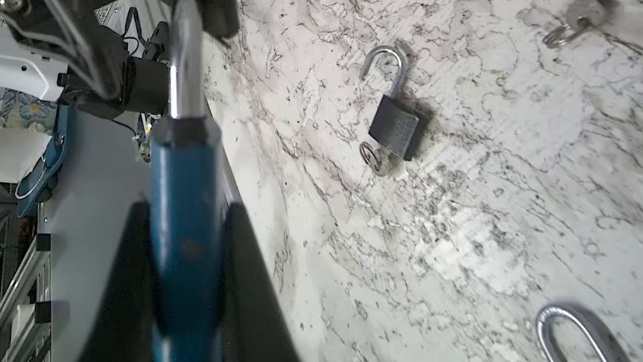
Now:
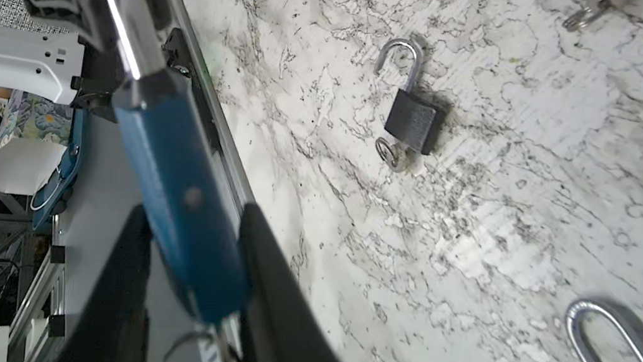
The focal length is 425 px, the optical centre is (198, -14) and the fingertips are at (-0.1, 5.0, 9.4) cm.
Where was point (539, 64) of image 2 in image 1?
[519, 77]
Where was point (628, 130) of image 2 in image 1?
[601, 145]
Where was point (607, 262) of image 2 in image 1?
[577, 270]
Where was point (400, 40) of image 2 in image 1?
[386, 47]
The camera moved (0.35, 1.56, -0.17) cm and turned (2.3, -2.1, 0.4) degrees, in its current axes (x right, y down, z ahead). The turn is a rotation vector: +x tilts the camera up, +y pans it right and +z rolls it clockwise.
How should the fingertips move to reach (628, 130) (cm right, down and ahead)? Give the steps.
Match in image 1: (601, 145)
Lens distortion: small
With the camera's turn undone = (601, 145) rotated by (-2.3, 2.1, -0.4) degrees = (640, 168)
Parallax in y = 168 − 130 = 38 px
Pixels from centre = 168 − (-14) = 182 px
Depth = (focal length × move down − pixels from centre × move ahead) ÷ parallax = (425 × 1.56 − 182 × (-0.17)) ÷ 38 = (663 − (-30.94)) ÷ 38 = 693.94 ÷ 38 = 18.3 cm
Right of the camera ≈ 18.6 cm
Down from the camera ≈ 5.8 cm
From the fingertips = (right, down, depth) − fingertips = (18.6, 5.8, 18.3) − (-0.1, 5.0, 9.4) = (18.7, 0.8, 8.9) cm
Is that point where the fingertips would close? no
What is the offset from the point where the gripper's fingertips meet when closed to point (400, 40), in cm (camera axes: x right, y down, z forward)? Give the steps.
Match in image 1: (386, 47)
Lens distortion: small
With the camera's turn undone = (386, 47) rotated by (-2.3, 2.1, -0.4) degrees = (407, 64)
Parallax in y = 64 − 40 = 24 px
Pixels from centre = 64 − (-14) = 78 px
Depth = (focal length × move down − pixels from centre × move ahead) ÷ parallax = (425 × 1.56 − 78 × (-0.17)) ÷ 24 = (663 − (-13.26)) ÷ 24 = 676.26 ÷ 24 = 28.2 cm
Right of the camera ≈ 13.4 cm
Down from the camera ≈ 3.4 cm
From the fingertips = (right, down, depth) − fingertips = (13.4, 3.4, 28.2) − (-0.1, 5.0, 9.4) = (13.5, -1.6, 18.8) cm
Is that point where the fingertips would close? no
